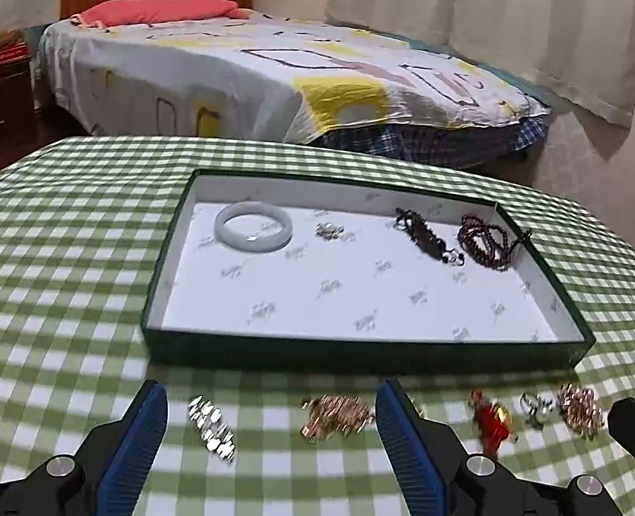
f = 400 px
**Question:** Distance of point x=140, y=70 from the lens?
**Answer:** About 0.892 metres from the camera.

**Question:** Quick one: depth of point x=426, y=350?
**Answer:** About 0.235 metres.

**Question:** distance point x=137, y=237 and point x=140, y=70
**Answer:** It comes to 0.800 metres.

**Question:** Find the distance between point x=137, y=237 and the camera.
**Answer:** 0.327 metres, roughly.

